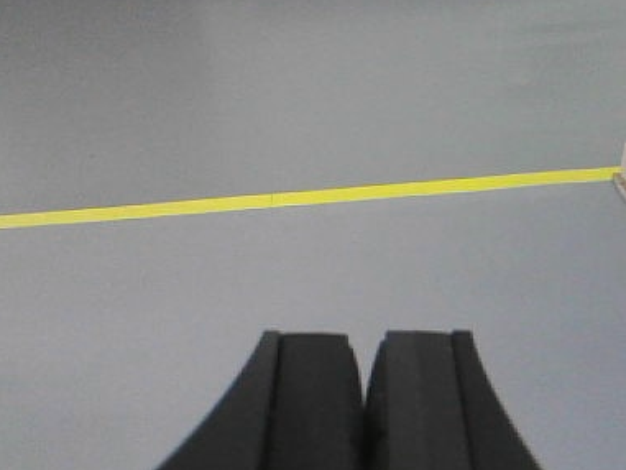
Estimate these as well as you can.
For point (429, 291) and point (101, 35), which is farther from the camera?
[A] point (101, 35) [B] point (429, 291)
[A]
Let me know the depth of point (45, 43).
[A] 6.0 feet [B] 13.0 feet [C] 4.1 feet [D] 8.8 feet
[D]
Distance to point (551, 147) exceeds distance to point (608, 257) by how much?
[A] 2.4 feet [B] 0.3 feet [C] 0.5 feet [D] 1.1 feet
[D]
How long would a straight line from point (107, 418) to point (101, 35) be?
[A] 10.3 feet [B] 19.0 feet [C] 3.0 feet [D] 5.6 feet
[D]
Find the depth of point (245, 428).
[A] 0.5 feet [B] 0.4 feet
[B]
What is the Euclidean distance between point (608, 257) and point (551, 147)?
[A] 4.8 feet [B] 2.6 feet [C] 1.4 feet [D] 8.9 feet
[C]
